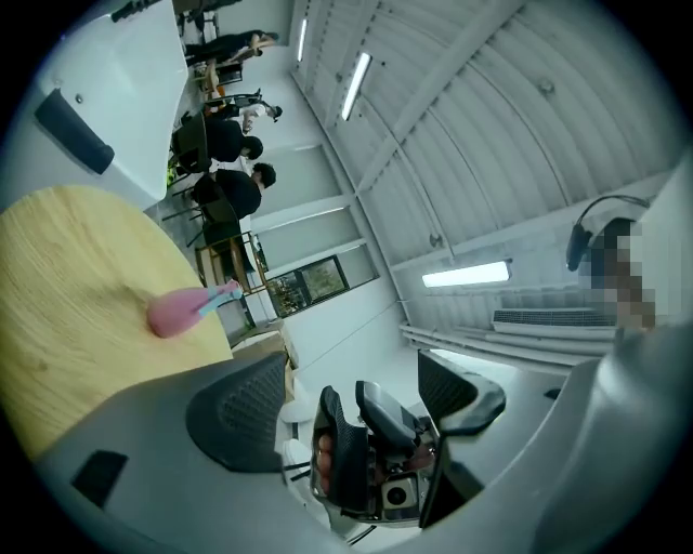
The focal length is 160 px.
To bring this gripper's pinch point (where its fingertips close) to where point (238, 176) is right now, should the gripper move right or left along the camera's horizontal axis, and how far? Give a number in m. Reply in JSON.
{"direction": "left", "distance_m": 0.949}

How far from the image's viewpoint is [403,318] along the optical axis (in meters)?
3.240

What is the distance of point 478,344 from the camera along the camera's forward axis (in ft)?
5.066

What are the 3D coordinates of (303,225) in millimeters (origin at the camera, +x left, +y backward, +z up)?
(871, -2903, 913)

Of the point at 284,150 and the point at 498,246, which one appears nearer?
the point at 498,246

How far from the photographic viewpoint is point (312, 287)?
291.6 cm

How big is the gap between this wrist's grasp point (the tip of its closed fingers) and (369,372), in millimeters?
3386

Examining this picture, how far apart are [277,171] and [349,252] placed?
7.246 ft

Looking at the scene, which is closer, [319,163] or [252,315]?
[252,315]

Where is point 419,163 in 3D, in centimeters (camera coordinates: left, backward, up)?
(-86.2, -172.4, 138.8)

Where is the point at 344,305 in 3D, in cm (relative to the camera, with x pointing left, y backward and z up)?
(10.2, -289.3, -56.1)

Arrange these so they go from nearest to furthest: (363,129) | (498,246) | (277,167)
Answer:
(498,246) < (363,129) < (277,167)

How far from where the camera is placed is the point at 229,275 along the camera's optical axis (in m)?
1.945

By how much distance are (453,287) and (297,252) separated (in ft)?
8.351

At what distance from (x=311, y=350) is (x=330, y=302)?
0.904 meters

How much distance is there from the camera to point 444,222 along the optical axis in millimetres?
1782

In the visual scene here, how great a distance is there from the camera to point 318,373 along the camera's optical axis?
261.1 centimetres

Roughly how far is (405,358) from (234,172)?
367.9cm

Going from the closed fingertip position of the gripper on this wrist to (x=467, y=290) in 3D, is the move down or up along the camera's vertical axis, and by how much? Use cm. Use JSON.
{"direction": "down", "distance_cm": 14.4}

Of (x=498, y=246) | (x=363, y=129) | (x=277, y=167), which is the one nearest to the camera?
(x=498, y=246)

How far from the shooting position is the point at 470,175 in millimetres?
1259

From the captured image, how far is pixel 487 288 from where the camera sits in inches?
58.03

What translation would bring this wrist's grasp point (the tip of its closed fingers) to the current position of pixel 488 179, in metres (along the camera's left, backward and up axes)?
(-1.272, -0.999, 0.940)

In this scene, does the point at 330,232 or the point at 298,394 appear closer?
the point at 298,394

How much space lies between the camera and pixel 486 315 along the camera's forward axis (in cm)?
160.0

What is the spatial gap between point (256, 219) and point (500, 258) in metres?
3.411

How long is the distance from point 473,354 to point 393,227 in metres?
2.262
